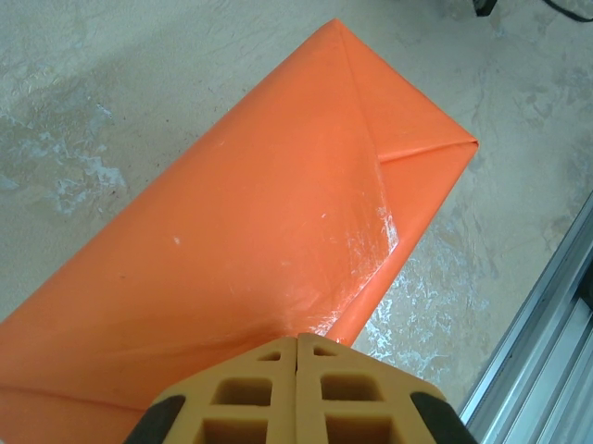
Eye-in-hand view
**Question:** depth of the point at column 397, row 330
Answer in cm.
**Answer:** Depth: 28 cm.

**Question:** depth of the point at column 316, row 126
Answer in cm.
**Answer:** Depth: 11 cm.

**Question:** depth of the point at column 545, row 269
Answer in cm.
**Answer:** Depth: 34 cm.

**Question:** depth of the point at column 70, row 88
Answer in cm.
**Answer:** Depth: 23 cm.

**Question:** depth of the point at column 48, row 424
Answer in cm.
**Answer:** Depth: 8 cm.

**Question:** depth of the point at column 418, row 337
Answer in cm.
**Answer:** Depth: 28 cm.

